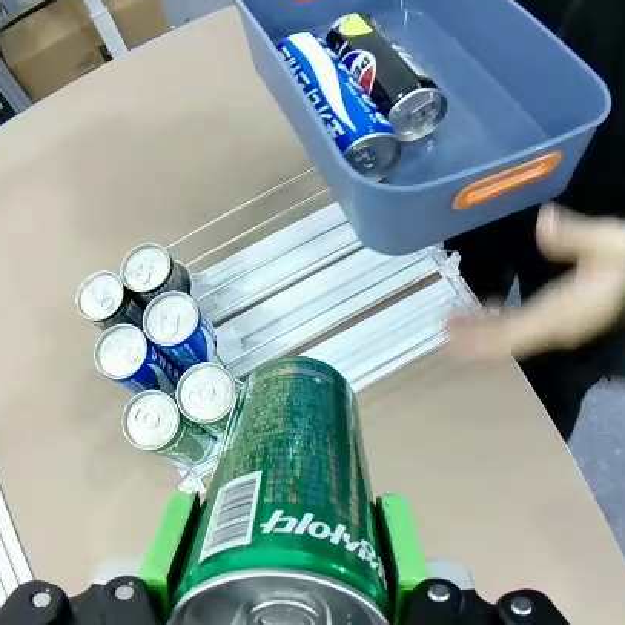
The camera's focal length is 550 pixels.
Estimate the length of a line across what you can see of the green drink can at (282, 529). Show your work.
Actual size ≈ 4.1 cm
Endpoints: (198, 531), (376, 527)
Apparent size = √((376 − 198)² + (531 − 527)²) = 178 px
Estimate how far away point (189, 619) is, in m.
0.10
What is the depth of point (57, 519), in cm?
59.3
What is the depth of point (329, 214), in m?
0.64
